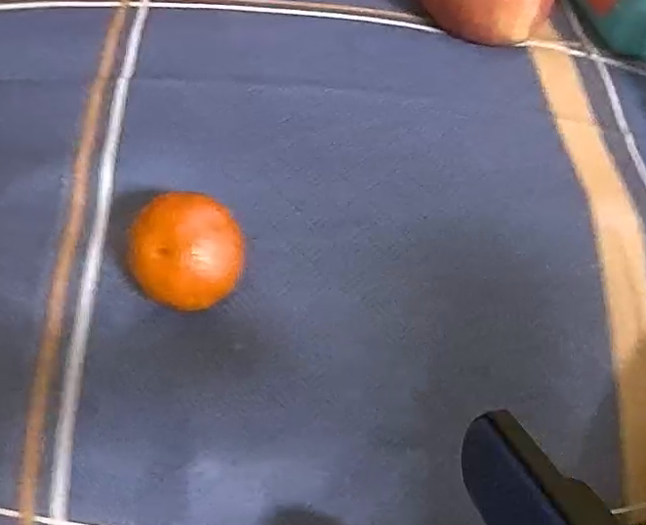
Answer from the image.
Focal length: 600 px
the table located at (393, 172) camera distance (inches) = 8.9
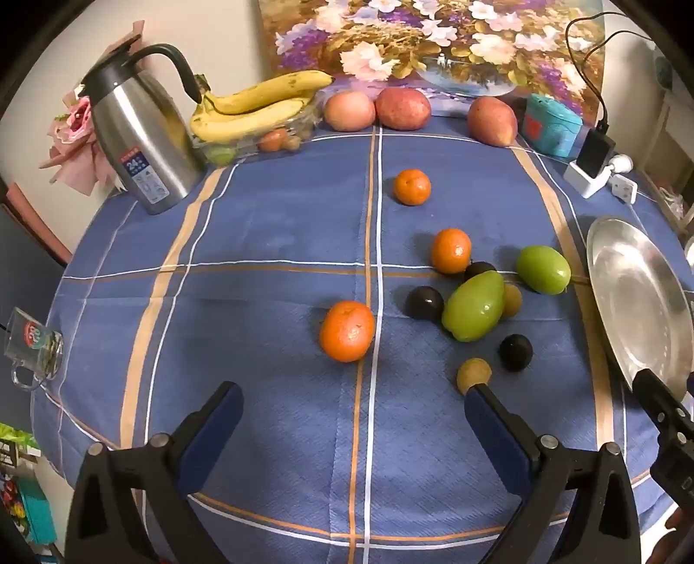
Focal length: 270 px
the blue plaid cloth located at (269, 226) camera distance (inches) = 10.0
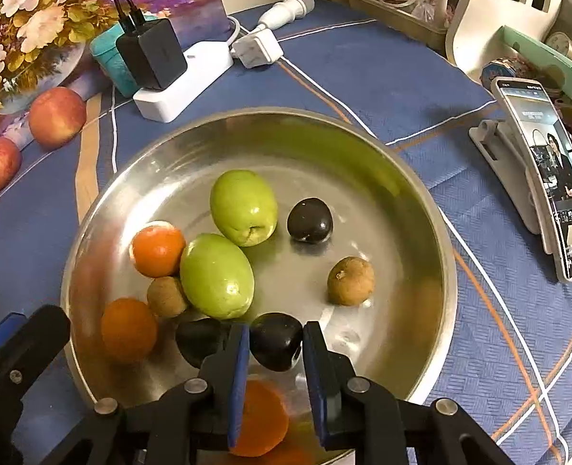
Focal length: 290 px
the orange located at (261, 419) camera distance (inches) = 4.3
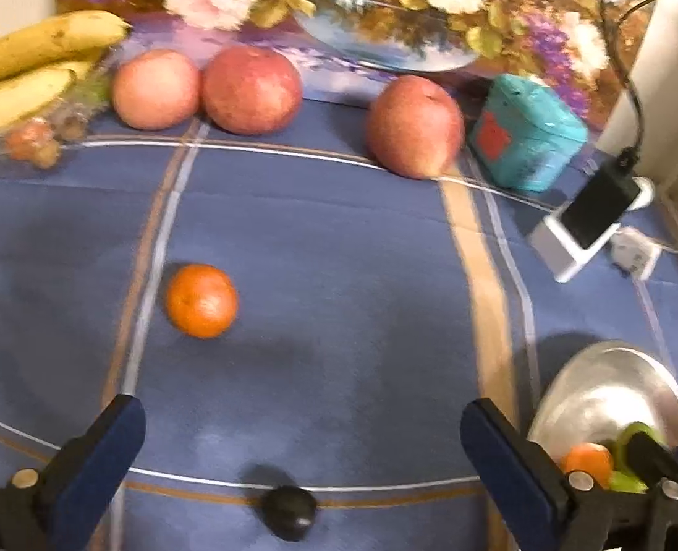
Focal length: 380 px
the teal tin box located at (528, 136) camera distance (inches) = 10.5
